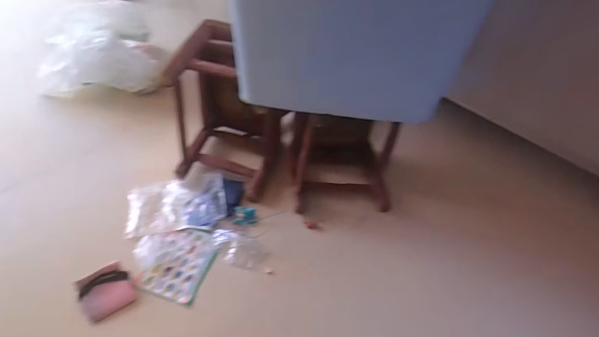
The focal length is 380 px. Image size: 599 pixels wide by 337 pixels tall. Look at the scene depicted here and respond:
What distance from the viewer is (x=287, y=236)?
102.7 cm

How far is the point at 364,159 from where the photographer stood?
1.33m

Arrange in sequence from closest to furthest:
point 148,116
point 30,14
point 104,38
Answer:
point 104,38
point 148,116
point 30,14

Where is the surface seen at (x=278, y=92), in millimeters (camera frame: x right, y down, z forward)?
(-48, -172, 857)

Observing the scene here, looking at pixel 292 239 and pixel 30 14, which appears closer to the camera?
pixel 292 239

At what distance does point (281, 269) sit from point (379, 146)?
499 millimetres

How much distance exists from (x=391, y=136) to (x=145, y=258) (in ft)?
2.45

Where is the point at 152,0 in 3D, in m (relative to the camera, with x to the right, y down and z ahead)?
(-0.888, -1.012, 2.244)

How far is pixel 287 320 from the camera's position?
3.073ft

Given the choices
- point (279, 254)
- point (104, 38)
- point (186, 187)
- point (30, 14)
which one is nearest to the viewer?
point (279, 254)

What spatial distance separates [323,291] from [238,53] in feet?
2.07

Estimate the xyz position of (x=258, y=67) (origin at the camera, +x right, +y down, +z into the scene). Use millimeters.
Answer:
(-92, -226, 840)

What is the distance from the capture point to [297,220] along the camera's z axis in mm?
1056

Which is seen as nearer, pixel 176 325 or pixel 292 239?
pixel 176 325

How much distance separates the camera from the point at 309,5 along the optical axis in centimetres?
81.4

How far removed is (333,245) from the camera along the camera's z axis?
3.524ft

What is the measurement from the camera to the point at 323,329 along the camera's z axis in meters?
0.94

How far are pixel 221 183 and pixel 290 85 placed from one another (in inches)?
16.53

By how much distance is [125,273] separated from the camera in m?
0.93

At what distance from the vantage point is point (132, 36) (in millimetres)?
1517

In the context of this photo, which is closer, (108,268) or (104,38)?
(108,268)

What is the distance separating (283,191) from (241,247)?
0.22 meters

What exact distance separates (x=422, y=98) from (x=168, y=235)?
733 mm
